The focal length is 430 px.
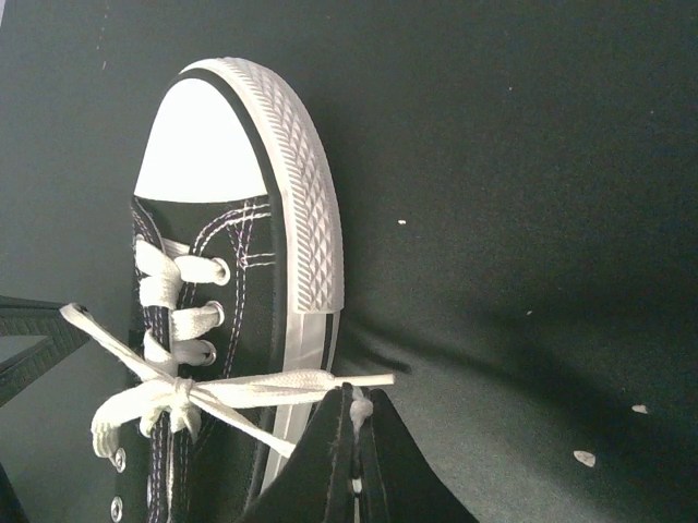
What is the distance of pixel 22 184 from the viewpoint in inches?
14.17

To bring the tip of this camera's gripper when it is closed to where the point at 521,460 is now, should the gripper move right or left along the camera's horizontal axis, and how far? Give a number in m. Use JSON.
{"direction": "right", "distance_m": 0.044}

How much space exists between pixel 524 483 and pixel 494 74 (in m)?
0.115

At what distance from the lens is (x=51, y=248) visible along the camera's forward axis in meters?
0.310

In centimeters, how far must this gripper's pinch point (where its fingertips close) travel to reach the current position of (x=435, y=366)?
4.2

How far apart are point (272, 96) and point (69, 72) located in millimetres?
268

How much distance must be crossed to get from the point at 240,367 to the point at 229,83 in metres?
0.096

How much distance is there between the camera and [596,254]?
0.350ft

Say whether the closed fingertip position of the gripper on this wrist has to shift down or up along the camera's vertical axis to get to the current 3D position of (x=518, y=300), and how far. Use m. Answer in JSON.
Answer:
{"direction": "up", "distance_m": 0.023}

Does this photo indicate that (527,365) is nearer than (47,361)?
Yes

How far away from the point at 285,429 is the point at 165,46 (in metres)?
0.222

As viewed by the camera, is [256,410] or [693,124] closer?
[693,124]

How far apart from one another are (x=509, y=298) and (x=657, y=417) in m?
0.042

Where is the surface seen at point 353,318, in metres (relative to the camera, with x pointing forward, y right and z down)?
(0.147, 0.003, 0.019)

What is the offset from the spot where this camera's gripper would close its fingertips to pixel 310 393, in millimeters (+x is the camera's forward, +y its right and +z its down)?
(27, -13, 4)

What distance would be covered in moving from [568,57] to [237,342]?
0.129 metres

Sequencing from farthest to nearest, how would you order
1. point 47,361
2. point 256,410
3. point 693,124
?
point 47,361 → point 256,410 → point 693,124

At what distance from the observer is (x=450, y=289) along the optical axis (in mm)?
128

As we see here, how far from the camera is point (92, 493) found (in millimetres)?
245

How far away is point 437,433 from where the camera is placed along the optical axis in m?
0.127

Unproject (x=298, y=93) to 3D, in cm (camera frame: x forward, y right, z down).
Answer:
(17.3, -1.9, -6.9)

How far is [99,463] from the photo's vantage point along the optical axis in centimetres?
24.3

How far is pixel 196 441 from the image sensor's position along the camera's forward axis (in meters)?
0.138

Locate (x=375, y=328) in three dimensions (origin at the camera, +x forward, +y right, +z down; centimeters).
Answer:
(14.2, 1.0, 2.2)

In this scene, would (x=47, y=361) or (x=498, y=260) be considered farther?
(x=47, y=361)

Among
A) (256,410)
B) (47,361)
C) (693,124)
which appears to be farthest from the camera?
(47,361)

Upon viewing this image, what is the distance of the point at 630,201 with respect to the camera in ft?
0.339
